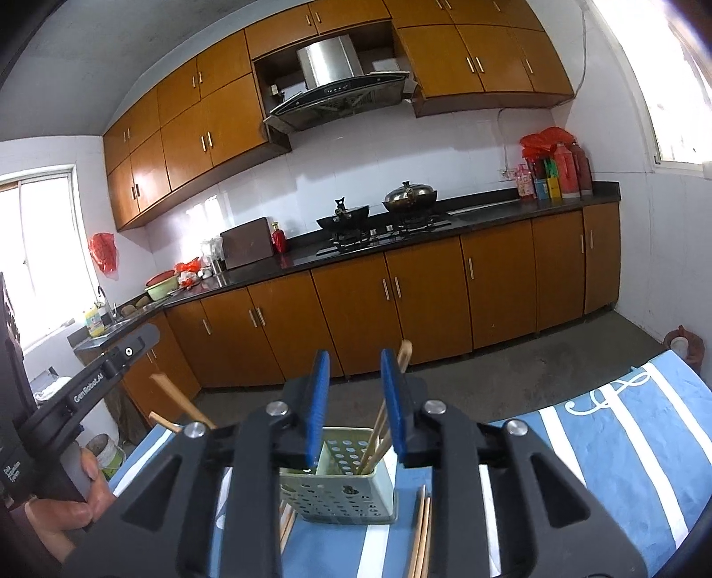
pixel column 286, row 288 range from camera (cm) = 138.3
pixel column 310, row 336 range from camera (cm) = 146.5
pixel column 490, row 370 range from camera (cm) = 128.3
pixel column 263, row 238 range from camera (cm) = 182.6
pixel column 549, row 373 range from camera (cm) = 107.6
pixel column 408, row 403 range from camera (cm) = 8.8
